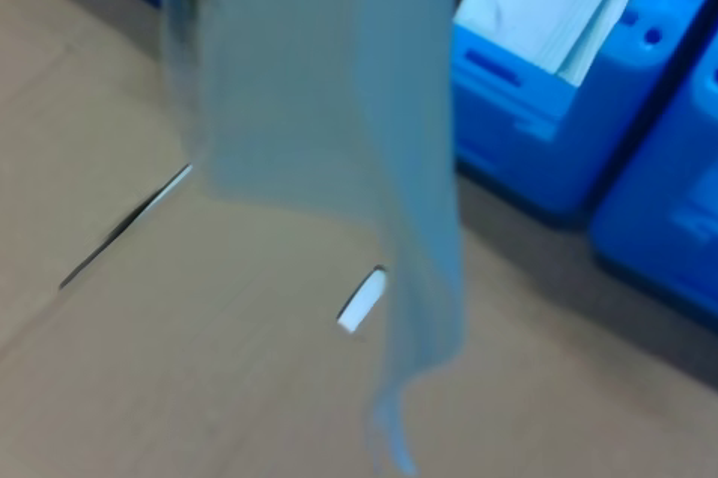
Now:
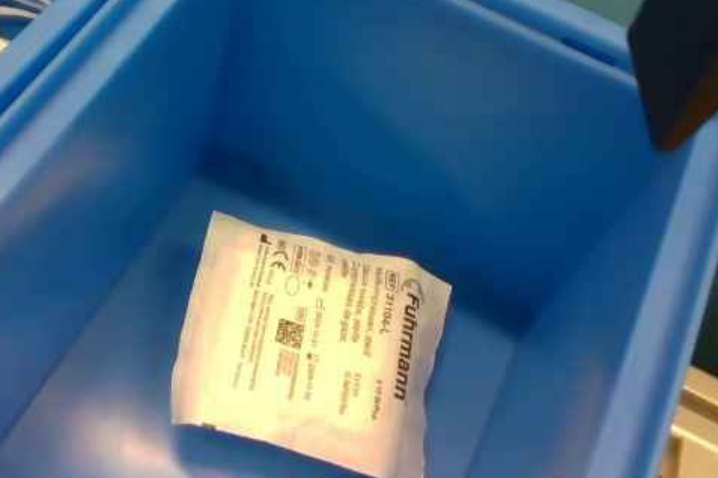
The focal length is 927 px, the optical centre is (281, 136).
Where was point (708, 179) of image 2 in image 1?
out of view
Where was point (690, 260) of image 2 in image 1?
out of view
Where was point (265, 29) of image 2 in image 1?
out of view
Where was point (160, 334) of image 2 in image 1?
out of view
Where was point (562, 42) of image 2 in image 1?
out of view
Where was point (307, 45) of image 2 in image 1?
out of view
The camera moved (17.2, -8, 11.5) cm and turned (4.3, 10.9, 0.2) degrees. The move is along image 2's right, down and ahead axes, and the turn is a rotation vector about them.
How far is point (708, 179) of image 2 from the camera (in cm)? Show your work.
Same point in image 1: out of view, so can't triangulate
Depth by eye ~ 23.4 cm
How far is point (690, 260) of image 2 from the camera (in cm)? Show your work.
Same point in image 1: out of view, so can't triangulate
Depth by eye ~ 22.0 cm
